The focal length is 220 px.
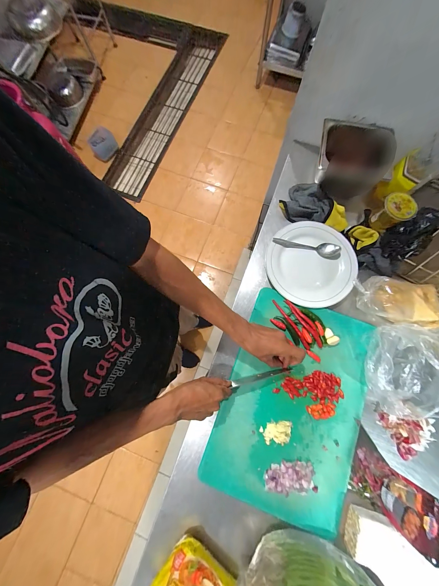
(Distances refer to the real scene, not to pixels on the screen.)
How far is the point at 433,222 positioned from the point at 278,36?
161.6cm

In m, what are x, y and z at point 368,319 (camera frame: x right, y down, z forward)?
(0.381, 0.065, 0.555)

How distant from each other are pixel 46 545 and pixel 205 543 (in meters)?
1.392

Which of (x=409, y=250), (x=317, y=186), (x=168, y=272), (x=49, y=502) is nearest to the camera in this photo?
(x=168, y=272)

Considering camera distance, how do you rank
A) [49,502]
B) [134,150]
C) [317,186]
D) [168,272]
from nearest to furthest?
[168,272] → [317,186] → [49,502] → [134,150]

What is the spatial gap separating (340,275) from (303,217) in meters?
0.177

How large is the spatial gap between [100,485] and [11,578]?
544mm

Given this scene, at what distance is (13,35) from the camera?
1394 mm

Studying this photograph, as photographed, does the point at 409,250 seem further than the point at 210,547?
Yes

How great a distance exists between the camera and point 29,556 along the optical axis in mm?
1125

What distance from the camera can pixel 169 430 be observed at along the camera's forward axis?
1.248m

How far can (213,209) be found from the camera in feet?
5.313

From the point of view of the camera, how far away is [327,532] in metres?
0.438

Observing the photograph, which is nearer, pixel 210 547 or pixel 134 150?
pixel 210 547

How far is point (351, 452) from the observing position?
0.467 m

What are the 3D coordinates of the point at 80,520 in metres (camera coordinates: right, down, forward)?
(-0.734, 1.200, 1.164)

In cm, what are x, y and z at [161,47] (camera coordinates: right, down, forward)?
(-50.8, -215.6, 185.0)

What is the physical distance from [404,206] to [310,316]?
320 mm

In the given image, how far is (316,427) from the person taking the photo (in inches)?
18.56

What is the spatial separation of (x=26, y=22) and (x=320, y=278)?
2.450 metres

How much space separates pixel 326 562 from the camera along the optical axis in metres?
0.403

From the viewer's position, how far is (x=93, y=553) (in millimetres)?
1151
